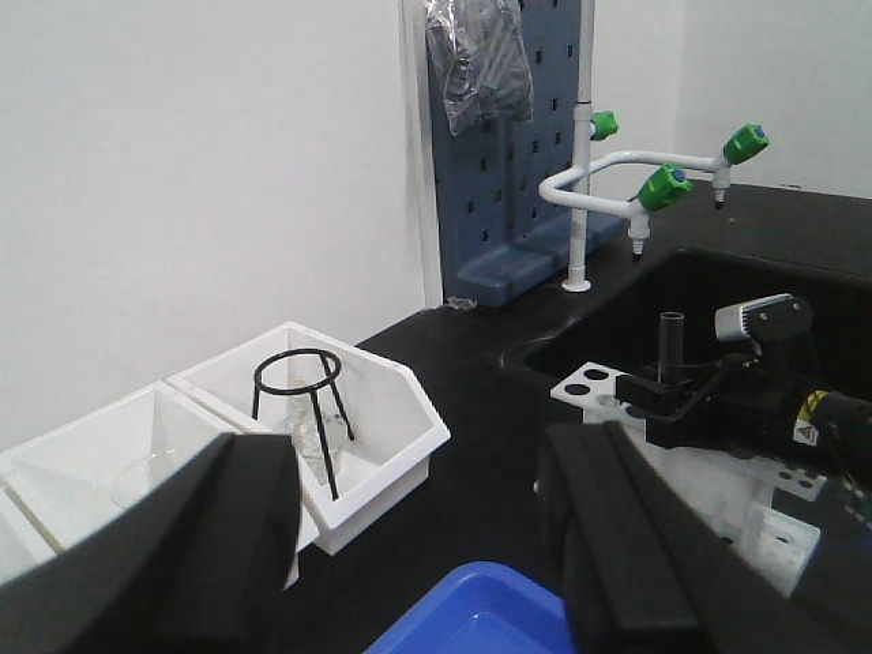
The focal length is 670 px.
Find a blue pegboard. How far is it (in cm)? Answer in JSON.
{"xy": [504, 237], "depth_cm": 111.0}
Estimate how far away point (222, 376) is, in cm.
69.7
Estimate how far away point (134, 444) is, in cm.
64.8
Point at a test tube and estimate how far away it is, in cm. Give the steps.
Position in the image: (671, 346)
Endpoints: (669, 384), (672, 312)
Apparent size = √((672 − 669)² + (384 − 312)²) = 72 px
Physical size ≈ 5.9 cm
Depth = focal length × physical size ÷ apparent size = 670 × 5.9 ÷ 72 = 54.9 cm
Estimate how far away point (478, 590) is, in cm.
52.1
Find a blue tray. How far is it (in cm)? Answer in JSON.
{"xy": [485, 609], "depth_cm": 52.4}
